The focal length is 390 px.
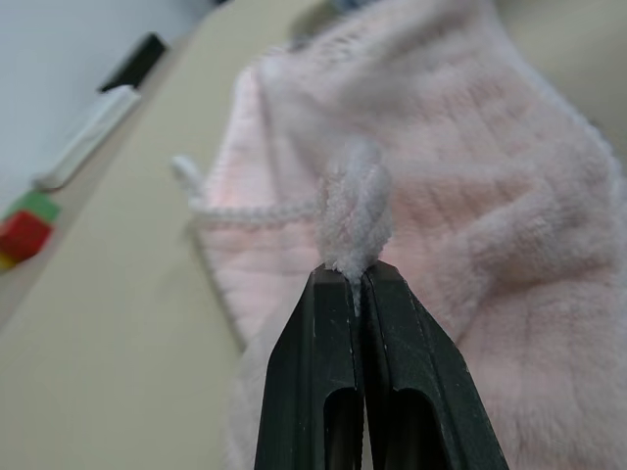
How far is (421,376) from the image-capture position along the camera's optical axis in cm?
6.1

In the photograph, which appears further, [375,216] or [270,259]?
[270,259]

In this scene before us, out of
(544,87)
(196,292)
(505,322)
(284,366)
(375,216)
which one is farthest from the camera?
(196,292)

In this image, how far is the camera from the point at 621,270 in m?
0.11

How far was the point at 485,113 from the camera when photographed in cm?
18.1

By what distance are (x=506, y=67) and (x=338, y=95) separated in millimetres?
112

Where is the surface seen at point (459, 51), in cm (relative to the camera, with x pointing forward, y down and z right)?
(22.3, -10.8, 8.5)

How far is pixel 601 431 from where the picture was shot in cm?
9.4

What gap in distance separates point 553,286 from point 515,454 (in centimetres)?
4.9

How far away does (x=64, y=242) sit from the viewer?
42.2 centimetres

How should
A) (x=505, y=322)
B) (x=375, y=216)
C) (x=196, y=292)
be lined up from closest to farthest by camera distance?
(x=375, y=216) < (x=505, y=322) < (x=196, y=292)

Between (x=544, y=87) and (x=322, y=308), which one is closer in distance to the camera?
(x=322, y=308)

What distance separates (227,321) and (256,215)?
0.06 metres

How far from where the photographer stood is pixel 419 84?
0.728 feet

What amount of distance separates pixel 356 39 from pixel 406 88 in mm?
121

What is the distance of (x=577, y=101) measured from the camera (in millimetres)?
164

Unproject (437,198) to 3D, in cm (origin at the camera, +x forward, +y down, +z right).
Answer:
(15.3, -1.5, 4.9)

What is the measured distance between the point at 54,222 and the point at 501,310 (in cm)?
53.1

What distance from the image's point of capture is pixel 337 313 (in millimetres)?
70

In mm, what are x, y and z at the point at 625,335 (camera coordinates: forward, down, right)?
(102, 27, 84)

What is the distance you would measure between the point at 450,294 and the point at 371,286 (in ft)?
0.16

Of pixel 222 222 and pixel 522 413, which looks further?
pixel 222 222

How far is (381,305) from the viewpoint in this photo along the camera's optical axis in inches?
2.83
